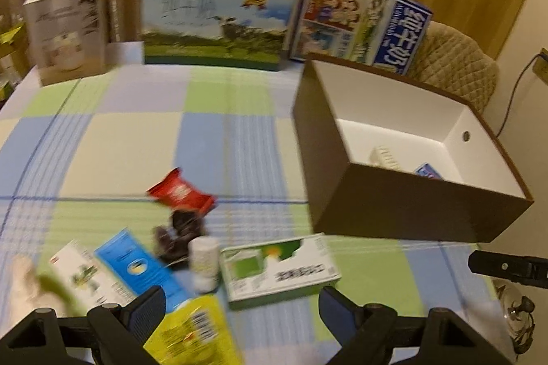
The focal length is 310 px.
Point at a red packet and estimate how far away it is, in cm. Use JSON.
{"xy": [172, 191], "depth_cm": 33.7}
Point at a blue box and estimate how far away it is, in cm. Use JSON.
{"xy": [218, 13], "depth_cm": 45.6}
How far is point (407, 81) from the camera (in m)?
0.424
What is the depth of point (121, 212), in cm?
33.5
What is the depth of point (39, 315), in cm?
7.9
